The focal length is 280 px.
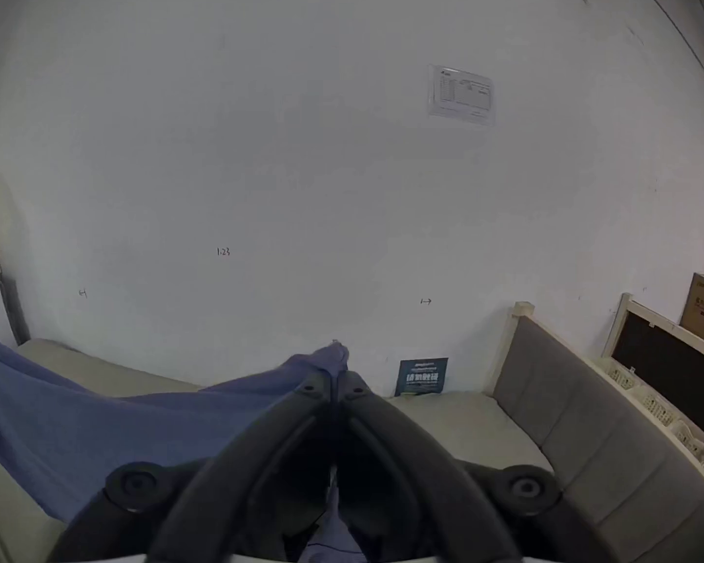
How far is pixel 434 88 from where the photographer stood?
2.097 feet

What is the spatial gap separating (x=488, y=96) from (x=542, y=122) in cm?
23.4

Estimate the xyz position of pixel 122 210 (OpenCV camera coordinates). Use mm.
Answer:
(-721, -206, 654)

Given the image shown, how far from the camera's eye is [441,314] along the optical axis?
862 mm

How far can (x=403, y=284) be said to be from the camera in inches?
32.17

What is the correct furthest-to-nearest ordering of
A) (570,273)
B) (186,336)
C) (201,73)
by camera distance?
(570,273) > (186,336) > (201,73)

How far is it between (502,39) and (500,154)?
419 millimetres

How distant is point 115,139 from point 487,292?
1317mm

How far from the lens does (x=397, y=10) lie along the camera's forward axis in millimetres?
545

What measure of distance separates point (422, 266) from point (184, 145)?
0.78m

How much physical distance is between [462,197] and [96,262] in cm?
123.0

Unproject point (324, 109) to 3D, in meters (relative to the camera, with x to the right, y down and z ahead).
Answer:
(-0.070, -0.455, 0.638)

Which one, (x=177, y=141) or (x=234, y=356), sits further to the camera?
(x=234, y=356)

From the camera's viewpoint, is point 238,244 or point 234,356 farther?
point 234,356

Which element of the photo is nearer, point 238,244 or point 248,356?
point 238,244

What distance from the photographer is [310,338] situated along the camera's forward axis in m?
0.84

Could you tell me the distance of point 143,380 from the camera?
77.2 cm

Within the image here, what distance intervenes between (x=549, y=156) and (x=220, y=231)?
3.571ft

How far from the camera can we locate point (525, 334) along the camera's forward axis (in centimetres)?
76.6

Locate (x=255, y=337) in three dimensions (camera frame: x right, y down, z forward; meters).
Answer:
(-0.299, 0.179, 0.823)

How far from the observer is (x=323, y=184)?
0.70 m

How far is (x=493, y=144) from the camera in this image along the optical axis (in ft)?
2.31

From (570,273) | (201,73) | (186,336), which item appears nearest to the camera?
(201,73)
